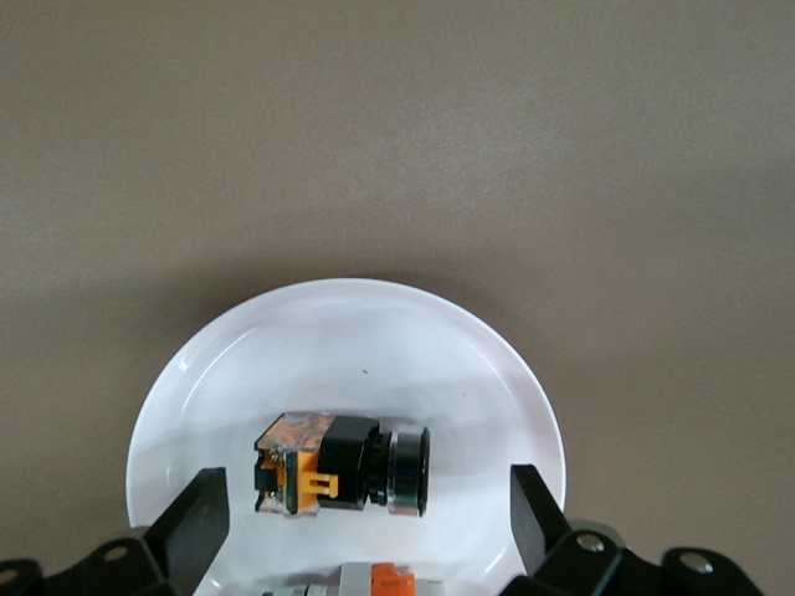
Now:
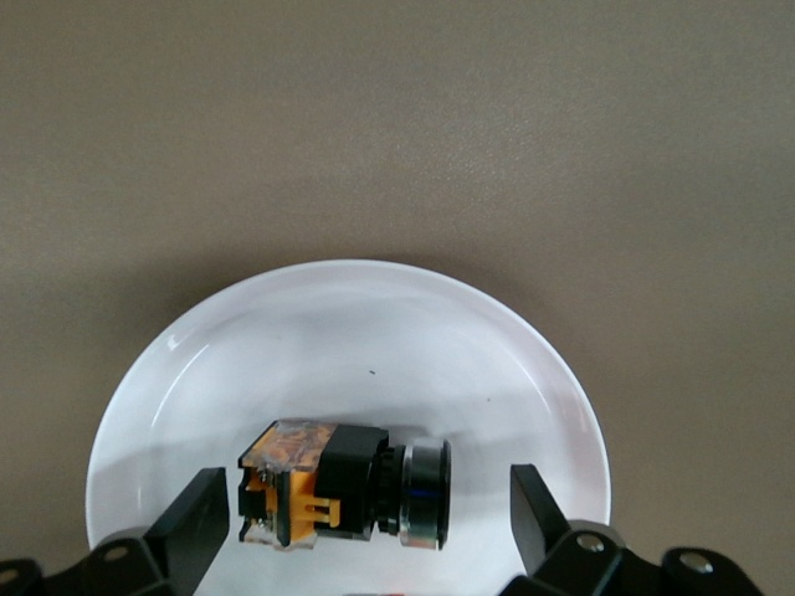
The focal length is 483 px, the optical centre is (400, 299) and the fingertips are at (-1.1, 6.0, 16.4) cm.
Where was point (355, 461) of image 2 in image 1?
[350, 444]
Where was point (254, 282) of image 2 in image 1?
[264, 298]
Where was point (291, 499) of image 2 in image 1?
[298, 475]
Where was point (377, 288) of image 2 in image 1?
[368, 301]
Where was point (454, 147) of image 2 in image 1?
[432, 182]
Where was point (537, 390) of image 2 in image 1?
[505, 388]
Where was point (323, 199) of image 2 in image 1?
[323, 226]
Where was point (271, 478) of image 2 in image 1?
[281, 458]
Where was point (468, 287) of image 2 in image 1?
[446, 301]
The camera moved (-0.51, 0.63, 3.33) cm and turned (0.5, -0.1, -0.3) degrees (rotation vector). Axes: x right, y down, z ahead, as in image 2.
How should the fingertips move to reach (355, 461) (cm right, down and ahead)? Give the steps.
In image 1: (350, 444)
Lens distortion: small
With the camera's turn undone = (350, 444) rotated by (-0.5, 0.1, 0.3) degrees = (350, 448)
Disparity in y = 448 - 461 = -13 px
Pixels from centre = 448 - 299 = 149 px
Depth = (focal length * move down - pixels from centre * move ahead) / disparity = (483 * 0.63 - 149 * 3.33) / (-13) = (304.29 - 496.17) / (-13) = -191.88 / (-13) = 14.8 cm
Right of the camera = (x - centre x) * depth / focal length = (355 - 400) * 14.8 / 483 = -1.4 cm
Down from the camera = (y - centre y) * depth / focal length = (461 - 299) * 14.8 / 483 = 5.0 cm
From the fingertips = (right, down, depth) - fingertips = (-1.4, 5.0, 14.8) - (-1.1, 6.0, 16.4) = (-0.3, -1.0, -1.6) cm
Would closing now pinch that exact spot? maybe
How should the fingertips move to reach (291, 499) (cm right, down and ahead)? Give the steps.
In image 1: (298, 475)
Lens distortion: small
With the camera's turn undone = (298, 475) rotated by (-0.5, 0.1, 0.3) degrees = (298, 479)
Disparity in y = 479 - 499 = -20 px
Pixels from centre = 479 - 299 = 180 px
Depth = (focal length * move down - pixels from centre * move ahead) / disparity = (483 * 0.63 - 180 * 3.33) / (-20) = (304.29 - 599.4) / (-20) = -295.11 / (-20) = 14.8 cm
Right of the camera = (x - centre x) * depth / focal length = (291 - 400) * 14.8 / 483 = -3.3 cm
Down from the camera = (y - centre y) * depth / focal length = (499 - 299) * 14.8 / 483 = 6.1 cm
From the fingertips = (right, down, depth) - fingertips = (-3.3, 6.1, 14.8) - (-1.1, 6.0, 16.4) = (-2.2, 0.1, -1.6) cm
Would closing now pinch that exact spot? maybe
